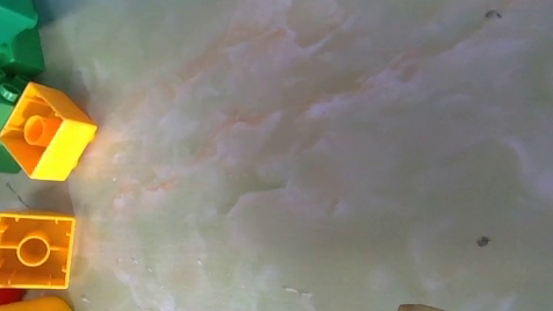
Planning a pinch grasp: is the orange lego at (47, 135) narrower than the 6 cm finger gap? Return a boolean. true
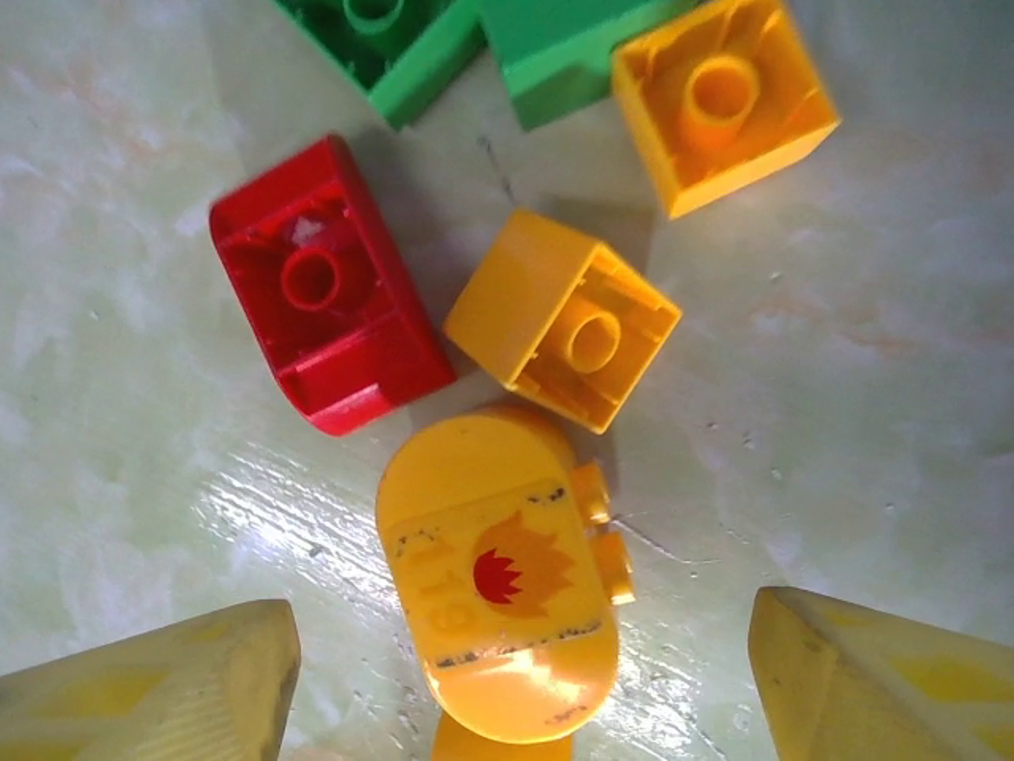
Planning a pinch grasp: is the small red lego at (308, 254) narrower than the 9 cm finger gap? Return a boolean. true
